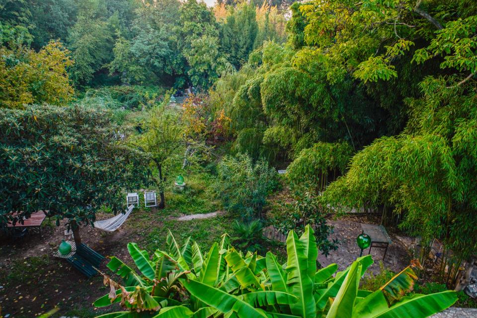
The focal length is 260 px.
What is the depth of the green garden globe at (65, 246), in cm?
584.4
